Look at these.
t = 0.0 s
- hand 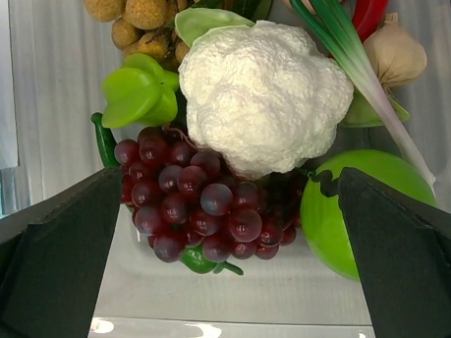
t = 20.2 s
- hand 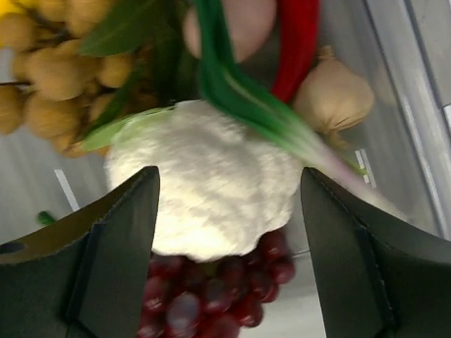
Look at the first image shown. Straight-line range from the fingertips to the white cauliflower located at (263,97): 9.2 cm.
